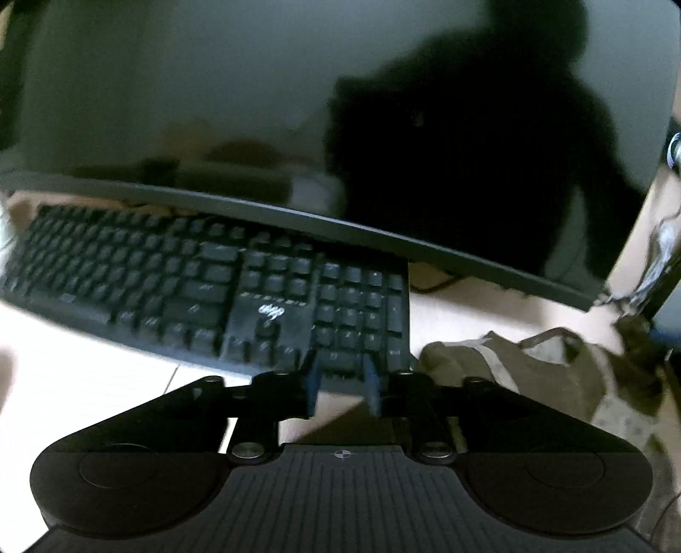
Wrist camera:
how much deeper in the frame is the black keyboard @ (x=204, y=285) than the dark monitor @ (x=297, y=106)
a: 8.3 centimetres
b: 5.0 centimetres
b
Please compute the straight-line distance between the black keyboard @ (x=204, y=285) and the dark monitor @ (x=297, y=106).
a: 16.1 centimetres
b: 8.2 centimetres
a
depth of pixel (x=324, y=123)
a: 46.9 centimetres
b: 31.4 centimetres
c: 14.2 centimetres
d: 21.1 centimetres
d
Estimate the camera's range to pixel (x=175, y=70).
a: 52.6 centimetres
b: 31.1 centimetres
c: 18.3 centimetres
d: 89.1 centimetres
c
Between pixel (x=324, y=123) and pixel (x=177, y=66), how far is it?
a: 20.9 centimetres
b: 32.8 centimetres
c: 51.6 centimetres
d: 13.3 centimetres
d
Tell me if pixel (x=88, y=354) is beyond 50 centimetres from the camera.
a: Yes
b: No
b
